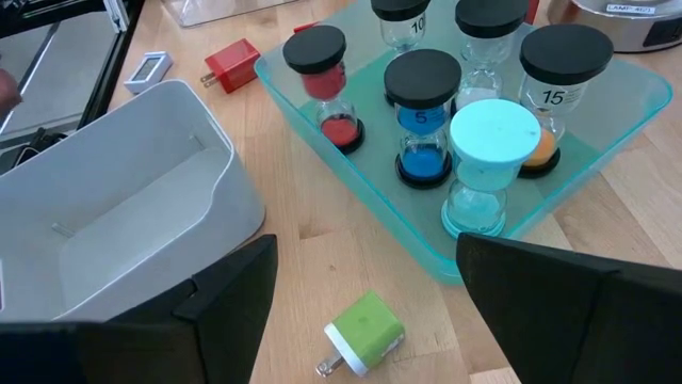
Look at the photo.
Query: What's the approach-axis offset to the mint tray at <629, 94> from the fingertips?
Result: about 142 mm
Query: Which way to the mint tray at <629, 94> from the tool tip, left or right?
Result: right
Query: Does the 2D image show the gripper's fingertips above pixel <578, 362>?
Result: yes
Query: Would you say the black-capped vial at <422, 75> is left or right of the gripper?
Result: right
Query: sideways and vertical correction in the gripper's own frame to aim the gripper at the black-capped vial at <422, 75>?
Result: right by 39 mm; up by 48 mm
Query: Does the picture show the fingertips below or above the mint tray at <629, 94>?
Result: below
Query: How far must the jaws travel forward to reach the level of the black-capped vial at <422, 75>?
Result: about 126 mm
